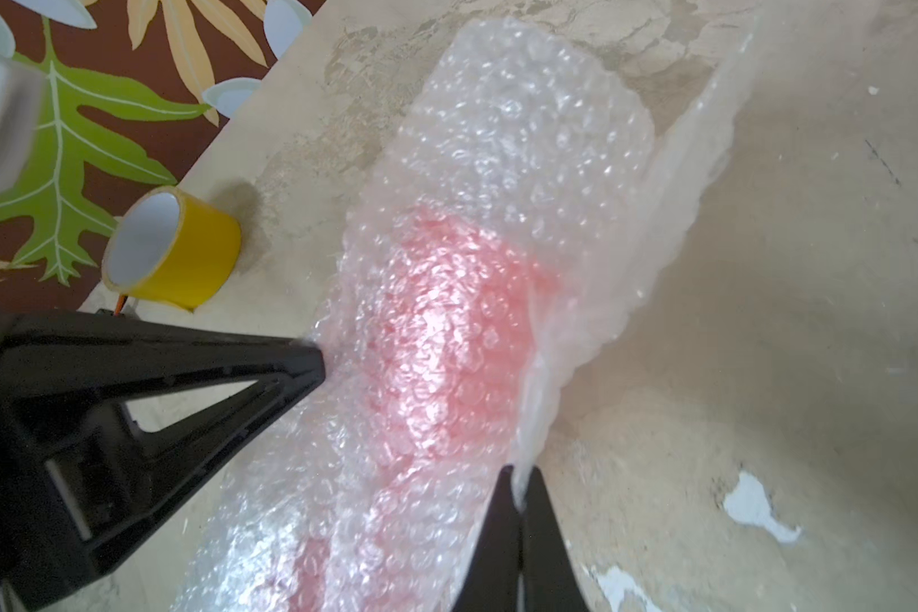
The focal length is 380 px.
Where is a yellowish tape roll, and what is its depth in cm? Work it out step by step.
Location: (174, 246)
Edges: (118, 225), (225, 280)
Size in the image = sqrt((225 - 118)**2 + (280 - 225)**2) = 120 px
True size ~ 10.2 cm
Distance from the camera = focal length * true size / size in the image = 380 * 10.2 / 120 = 32.3 cm
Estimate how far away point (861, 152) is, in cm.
21.4
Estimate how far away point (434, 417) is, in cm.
14.3
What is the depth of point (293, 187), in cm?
35.1
